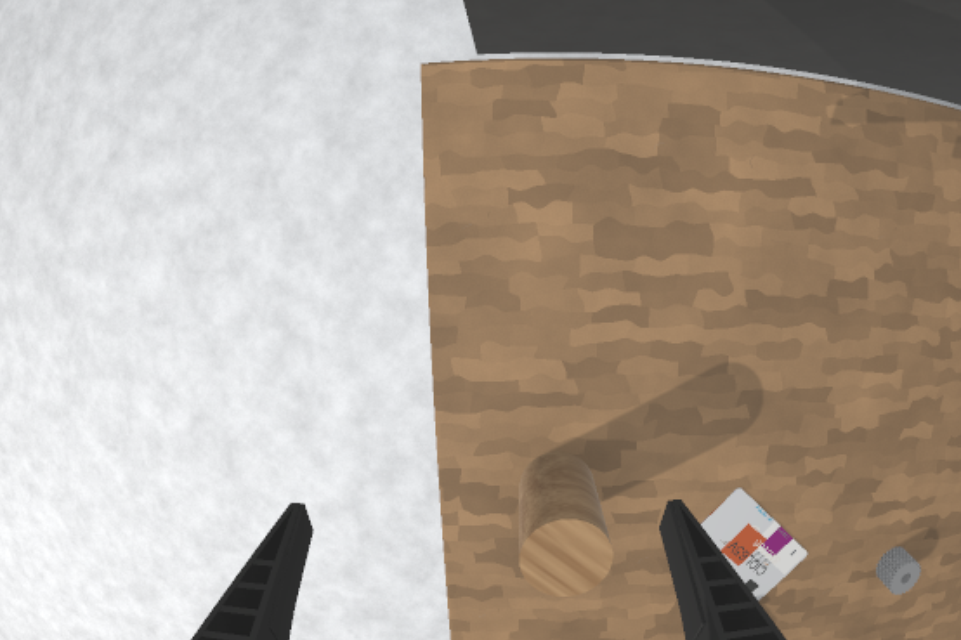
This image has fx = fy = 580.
(1) Quick one: lateral offset from the jaws to the card? Tell me briefly.
Solution: Best guess: 17.9 centimeters right.
(2) Quick one: fingertip distance to the gear? Tell me briefly.
Solution: About 36.2 centimeters from the gear.
(3) If the hand keeps moving straight where it points, how far until the fingertips are level with the card? Answer in a sentence.
Solution: The card is 11.9 centimeters ahead.
(4) Fingers closer to the cylinder or the spot at pixel (724, 266)? Answer in a sentence.
Solution: That's the cylinder.
(5) What's the range from the camera to the spot at pixel (880, 177)? Tell me briefly.
Solution: Maybe 28.0 centimeters.
(6) On which side, left or right, of the fingers is the spot at pixel (880, 177)? Tell me briefly.
Solution: Confirmed: right.
